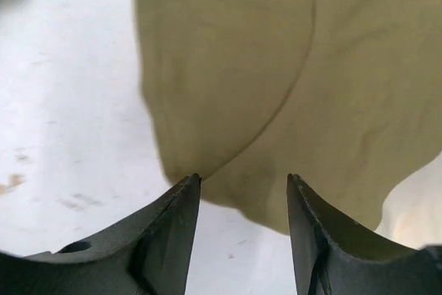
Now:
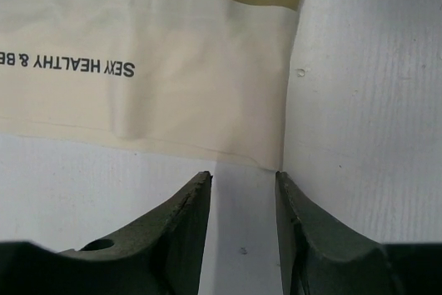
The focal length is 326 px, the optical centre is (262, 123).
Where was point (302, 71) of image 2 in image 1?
out of view
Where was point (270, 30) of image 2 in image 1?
out of view
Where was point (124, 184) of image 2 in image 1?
hidden
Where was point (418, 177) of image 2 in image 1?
out of view
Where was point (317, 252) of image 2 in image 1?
on the gripper
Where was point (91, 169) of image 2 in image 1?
hidden
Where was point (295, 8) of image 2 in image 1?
out of view
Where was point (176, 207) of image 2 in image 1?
on the gripper
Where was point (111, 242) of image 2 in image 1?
on the gripper
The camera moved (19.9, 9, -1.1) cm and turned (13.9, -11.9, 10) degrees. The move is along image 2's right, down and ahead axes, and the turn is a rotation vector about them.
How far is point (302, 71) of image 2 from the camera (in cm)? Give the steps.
Same point in image 1: out of view, so can't triangulate
Estimated depth ≈ 15.1 cm
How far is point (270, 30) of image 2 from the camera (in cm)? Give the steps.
Same point in image 1: out of view, so can't triangulate
Estimated depth ≈ 15.2 cm
